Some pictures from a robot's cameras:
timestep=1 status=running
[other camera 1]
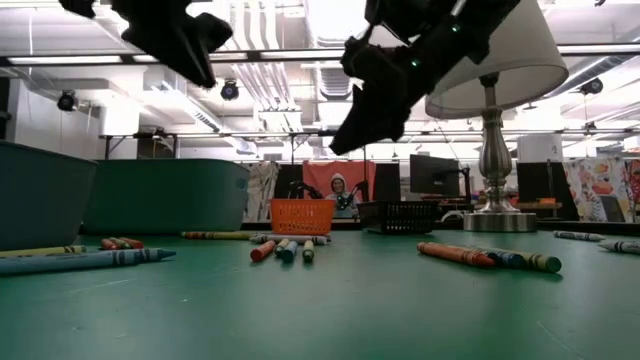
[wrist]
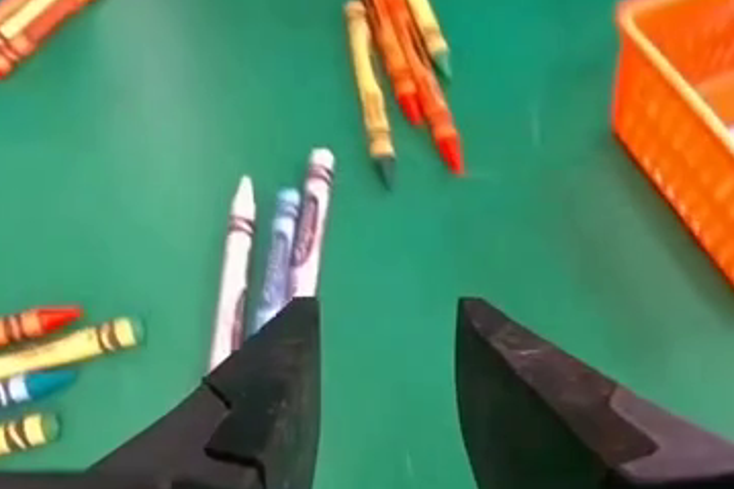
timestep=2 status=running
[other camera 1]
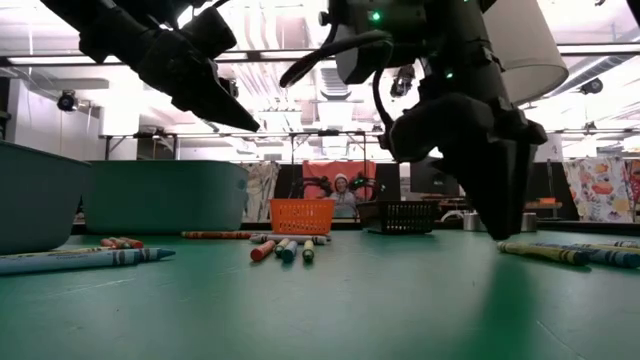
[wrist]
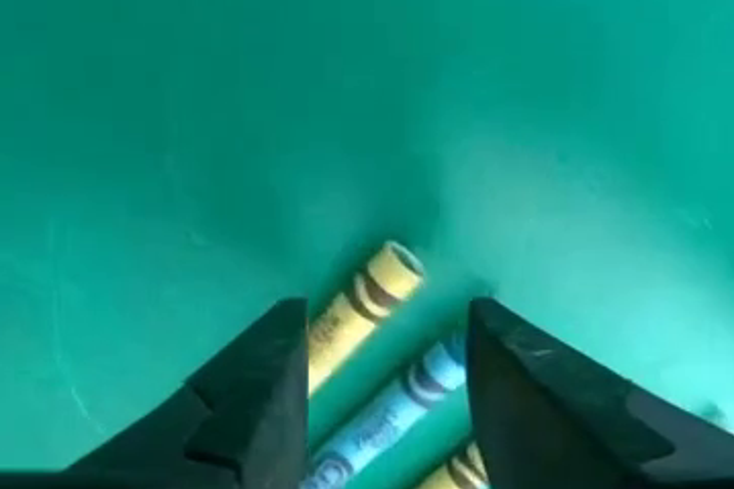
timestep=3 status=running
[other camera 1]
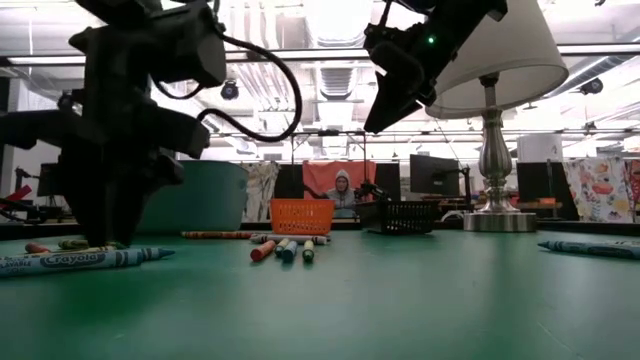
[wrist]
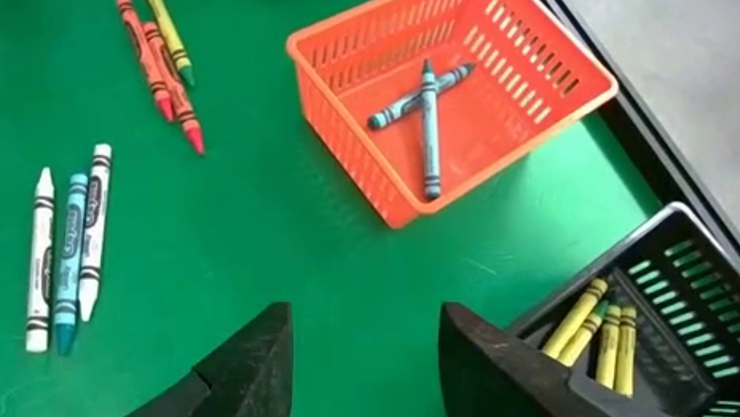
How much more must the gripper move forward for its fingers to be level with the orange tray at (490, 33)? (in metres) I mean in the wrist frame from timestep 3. 0.256
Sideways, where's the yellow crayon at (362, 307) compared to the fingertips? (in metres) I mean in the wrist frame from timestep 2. left by 0.006
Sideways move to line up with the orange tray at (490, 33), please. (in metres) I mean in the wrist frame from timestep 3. right by 0.091
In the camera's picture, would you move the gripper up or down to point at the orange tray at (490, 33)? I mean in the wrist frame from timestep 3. up
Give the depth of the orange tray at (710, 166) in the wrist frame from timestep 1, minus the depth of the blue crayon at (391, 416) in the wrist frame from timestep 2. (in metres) 0.073
